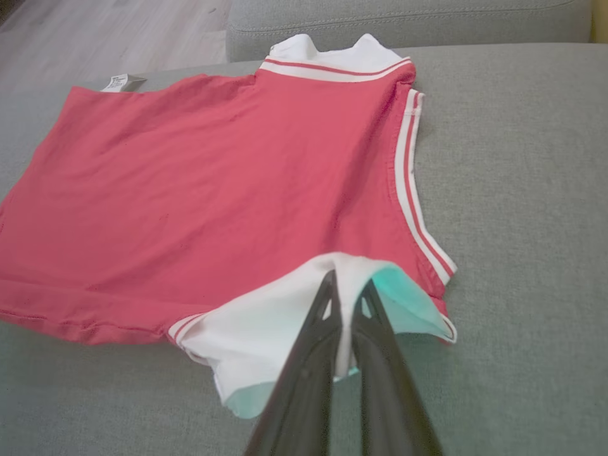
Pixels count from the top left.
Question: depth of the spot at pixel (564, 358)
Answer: About 16 centimetres.

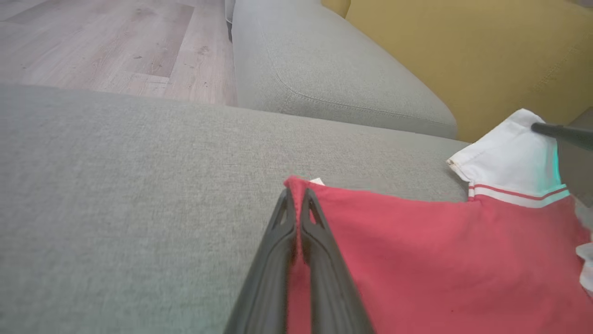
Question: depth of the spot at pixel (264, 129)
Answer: About 25 centimetres.

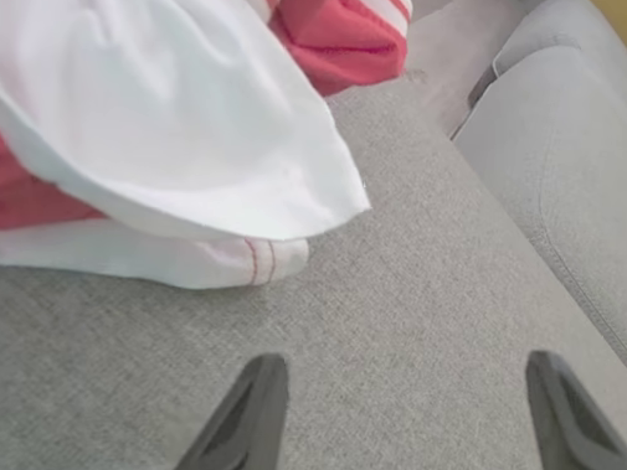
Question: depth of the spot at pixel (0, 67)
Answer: About 11 centimetres.

